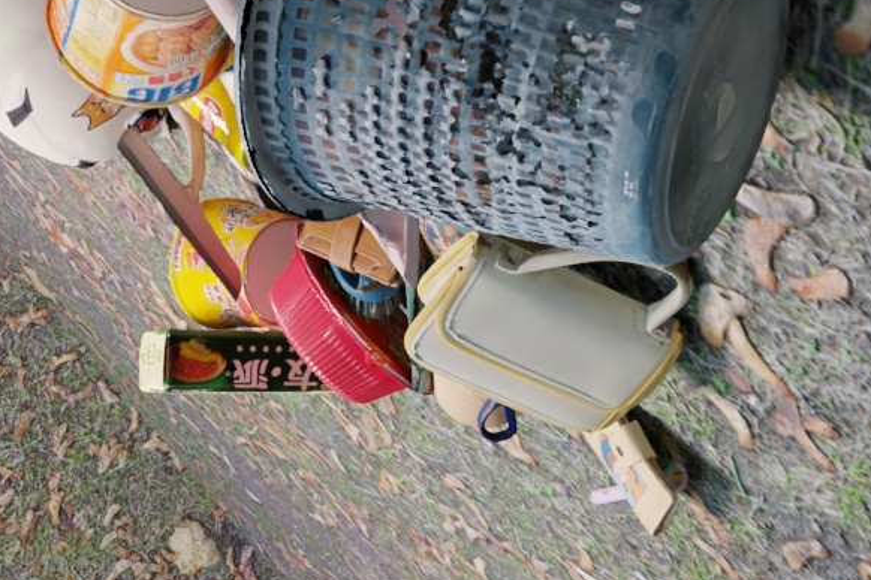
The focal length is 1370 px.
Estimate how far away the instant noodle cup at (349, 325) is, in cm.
121.9
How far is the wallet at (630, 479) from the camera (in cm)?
107.4
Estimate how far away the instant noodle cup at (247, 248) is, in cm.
135.5
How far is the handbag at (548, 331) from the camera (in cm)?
90.5
